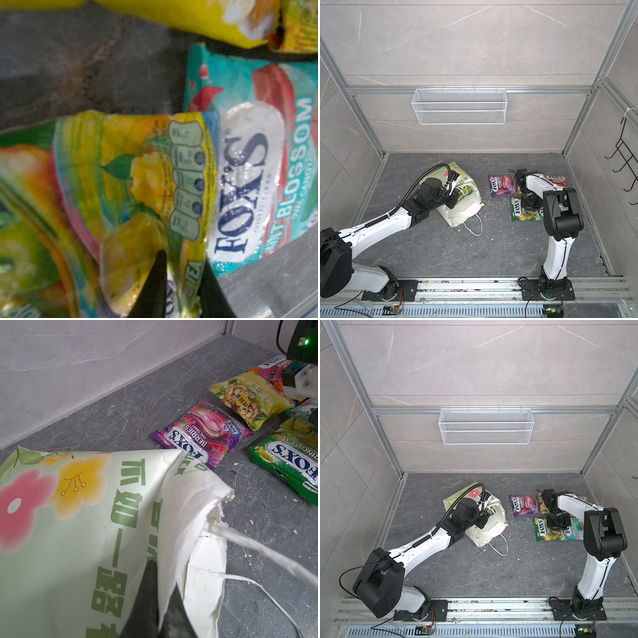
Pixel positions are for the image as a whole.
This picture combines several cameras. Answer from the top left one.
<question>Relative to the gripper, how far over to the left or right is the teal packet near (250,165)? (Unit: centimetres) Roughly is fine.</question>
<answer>right by 3 centimetres</answer>
